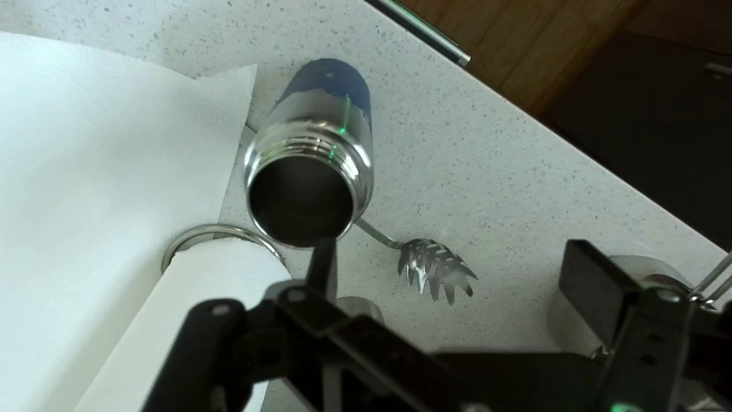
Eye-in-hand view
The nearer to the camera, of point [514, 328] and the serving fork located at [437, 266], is the serving fork located at [437, 266].
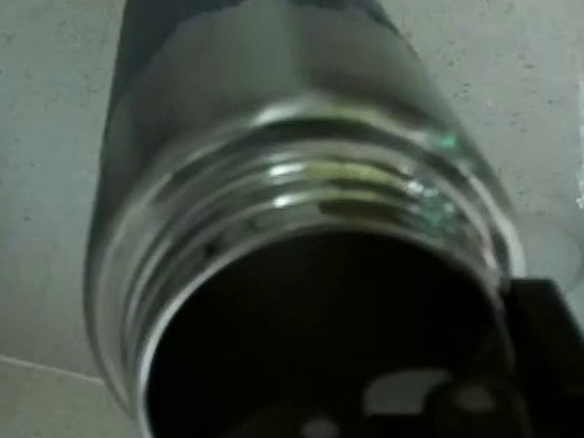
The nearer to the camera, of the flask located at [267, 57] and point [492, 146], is the flask located at [267, 57].
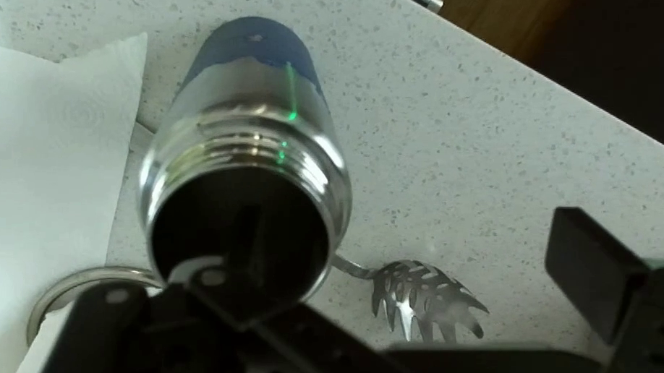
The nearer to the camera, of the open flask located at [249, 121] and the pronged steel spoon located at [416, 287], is the open flask.
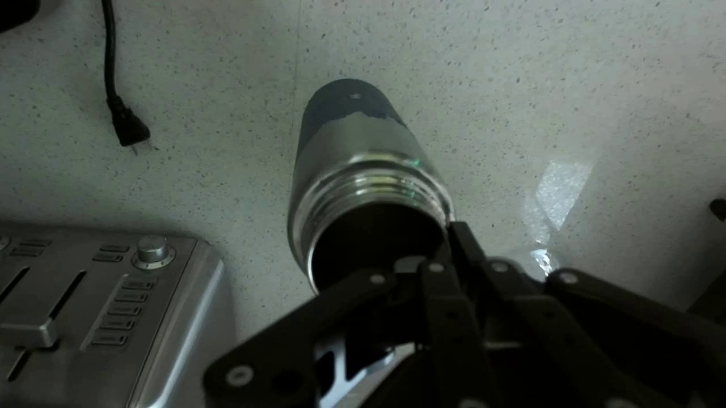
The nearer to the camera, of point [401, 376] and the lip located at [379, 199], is point [401, 376].
